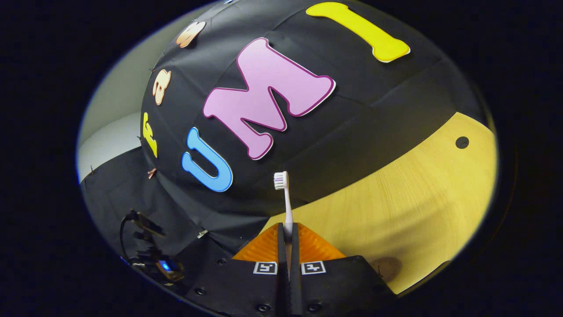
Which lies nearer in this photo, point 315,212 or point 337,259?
point 337,259

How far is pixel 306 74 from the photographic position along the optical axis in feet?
0.914

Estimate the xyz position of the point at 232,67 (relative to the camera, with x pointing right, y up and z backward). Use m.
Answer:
(-0.141, 0.308, -0.297)

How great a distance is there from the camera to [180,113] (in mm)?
438

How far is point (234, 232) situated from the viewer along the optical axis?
0.824 meters

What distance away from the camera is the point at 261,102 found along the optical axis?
1.144ft

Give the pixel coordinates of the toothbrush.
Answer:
(286, 202)

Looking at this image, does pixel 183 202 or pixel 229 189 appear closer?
pixel 229 189

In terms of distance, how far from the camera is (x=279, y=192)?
1.823ft

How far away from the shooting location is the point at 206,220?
842 millimetres

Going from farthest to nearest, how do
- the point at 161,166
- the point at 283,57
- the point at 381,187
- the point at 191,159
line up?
1. the point at 161,166
2. the point at 191,159
3. the point at 381,187
4. the point at 283,57

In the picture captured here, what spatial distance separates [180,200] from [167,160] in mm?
401

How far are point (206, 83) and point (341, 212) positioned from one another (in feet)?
2.106

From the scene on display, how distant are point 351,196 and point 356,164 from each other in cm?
12.1

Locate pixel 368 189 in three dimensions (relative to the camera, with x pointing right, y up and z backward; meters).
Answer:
(0.270, -0.094, -0.376)

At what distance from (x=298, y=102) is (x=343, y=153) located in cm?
20.9

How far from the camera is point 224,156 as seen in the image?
1.634 feet

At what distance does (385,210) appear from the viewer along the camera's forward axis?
0.256m
